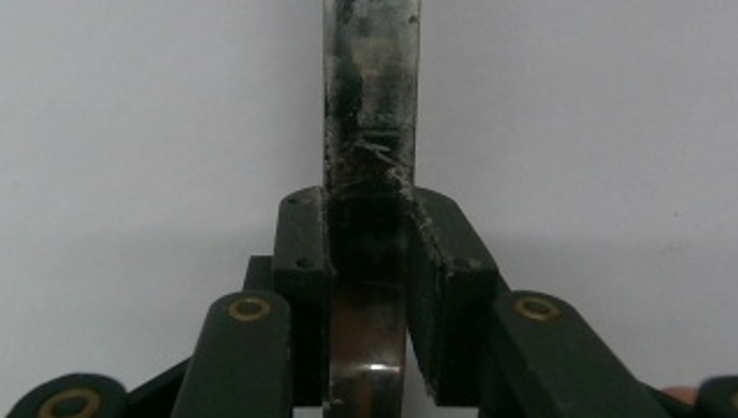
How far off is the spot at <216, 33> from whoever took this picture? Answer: around 130 mm
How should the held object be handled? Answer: Keep it centred between the jaws and grip it firmly, since its smooth surface may slip.
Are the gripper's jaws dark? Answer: Yes, they're dark.
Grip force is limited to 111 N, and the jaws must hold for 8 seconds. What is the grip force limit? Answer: The grip force limit is 111 N.
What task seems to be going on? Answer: Gripping a narrow, shiny object
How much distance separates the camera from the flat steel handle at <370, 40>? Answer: around 84 mm
